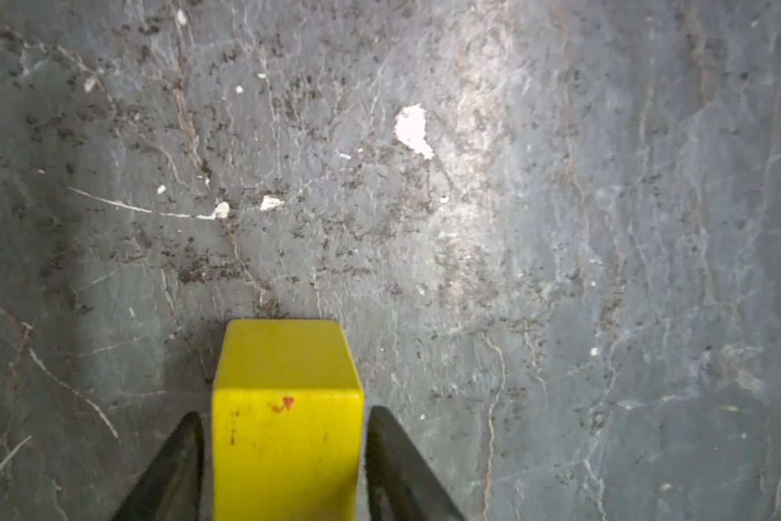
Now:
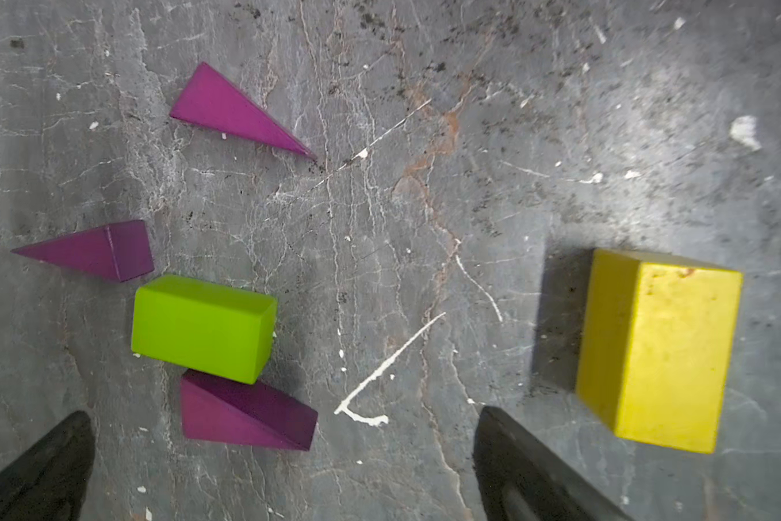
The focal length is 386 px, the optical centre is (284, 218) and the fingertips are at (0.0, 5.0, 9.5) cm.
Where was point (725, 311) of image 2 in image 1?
[343, 454]
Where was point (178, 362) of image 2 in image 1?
out of view
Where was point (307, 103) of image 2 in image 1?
out of view
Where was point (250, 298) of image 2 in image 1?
out of view
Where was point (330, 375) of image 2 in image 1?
out of view
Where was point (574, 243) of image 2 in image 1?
[202, 313]
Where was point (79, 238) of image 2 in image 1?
out of view
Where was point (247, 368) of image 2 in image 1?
out of view
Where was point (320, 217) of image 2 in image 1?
out of view
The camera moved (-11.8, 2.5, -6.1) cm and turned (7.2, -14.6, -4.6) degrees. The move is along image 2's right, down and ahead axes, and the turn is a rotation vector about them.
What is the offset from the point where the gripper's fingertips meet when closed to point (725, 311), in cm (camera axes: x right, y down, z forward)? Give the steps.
Match in image 1: (343, 454)
Lens distortion: small
Without the rotation = (343, 454) rotated by (-7.2, 14.6, 4.6) degrees = (436, 557)
Shift in x = 436 - 725 = -289 px
Pixels from centre = 436 - 284 = 152 px
Depth = (focal length * move right - pixels from centre * move ahead) / shift = (386 * (-11.8) - 152 * (-6.1)) / (-289) = (-4554.8 - (-927.2)) / (-289) = -3627.6 / (-289) = 12.6 cm
Right of the camera = (x - centre x) * depth / focal length = (725 - 284) * 12.6 / 386 = 14.4 cm
Down from the camera = (y - centre y) * depth / focal length = (311 - 218) * 12.6 / 386 = 3.0 cm
Offset = (right, down, depth) - fingertips = (14.4, 3.0, 12.6) - (0.0, 5.0, 9.5) = (14.4, -2.0, 3.1) cm
If I closed now, would that point be between the fingertips? no
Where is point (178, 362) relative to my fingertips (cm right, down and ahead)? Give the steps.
Match in image 1: out of view, so can't triangulate
Depth by eye ≈ 17.2 cm
Right of the camera ≈ -4.7 cm
Down from the camera ≈ 6.0 cm
Offset = (right, down, depth) - fingertips = (-4.7, 6.0, 17.2) - (0.0, 5.0, 9.5) = (-4.7, 1.0, 7.7) cm
If I closed now, would that point be between the fingertips? no
